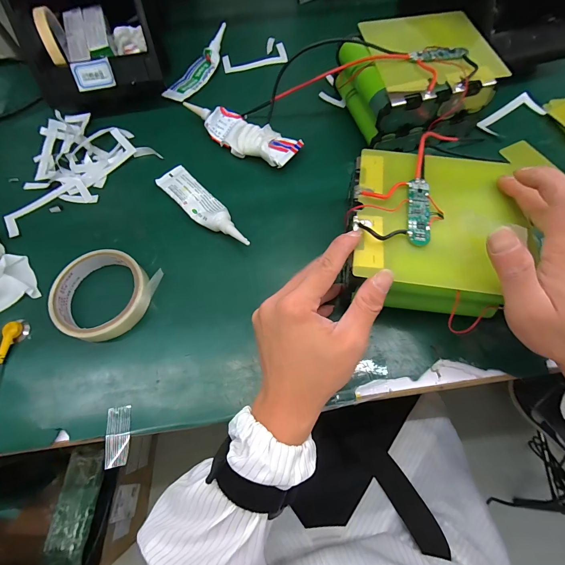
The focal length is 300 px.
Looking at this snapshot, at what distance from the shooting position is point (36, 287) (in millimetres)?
324

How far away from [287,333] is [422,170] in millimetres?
192

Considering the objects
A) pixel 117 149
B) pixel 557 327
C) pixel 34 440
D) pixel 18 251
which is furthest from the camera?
pixel 117 149

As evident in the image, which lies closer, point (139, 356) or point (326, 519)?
point (139, 356)

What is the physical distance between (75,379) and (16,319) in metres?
0.099

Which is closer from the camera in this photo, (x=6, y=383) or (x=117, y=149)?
(x=6, y=383)

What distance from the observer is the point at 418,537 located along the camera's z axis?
0.322 m

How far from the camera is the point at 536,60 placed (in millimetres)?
433

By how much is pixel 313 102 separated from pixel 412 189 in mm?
243

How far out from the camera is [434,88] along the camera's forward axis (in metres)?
0.317

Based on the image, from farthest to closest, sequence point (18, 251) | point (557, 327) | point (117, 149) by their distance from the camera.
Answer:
point (117, 149) → point (18, 251) → point (557, 327)

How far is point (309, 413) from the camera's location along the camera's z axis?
0.218 meters

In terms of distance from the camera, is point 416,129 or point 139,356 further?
point 416,129

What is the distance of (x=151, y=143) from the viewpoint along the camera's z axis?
39.7 centimetres

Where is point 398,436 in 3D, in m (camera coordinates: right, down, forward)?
(0.157, 0.210, 0.409)

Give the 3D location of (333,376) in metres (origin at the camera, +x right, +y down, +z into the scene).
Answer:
(0.036, 0.067, 0.214)

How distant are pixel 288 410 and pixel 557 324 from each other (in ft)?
0.624

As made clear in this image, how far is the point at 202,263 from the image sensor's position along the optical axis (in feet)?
1.069

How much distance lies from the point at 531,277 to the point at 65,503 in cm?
85.1

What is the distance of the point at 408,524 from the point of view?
33.0cm

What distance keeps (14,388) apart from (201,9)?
2.190ft

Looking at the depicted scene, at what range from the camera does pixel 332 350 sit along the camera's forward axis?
0.208 m

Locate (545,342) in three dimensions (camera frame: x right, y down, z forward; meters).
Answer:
(0.185, 0.042, 0.211)
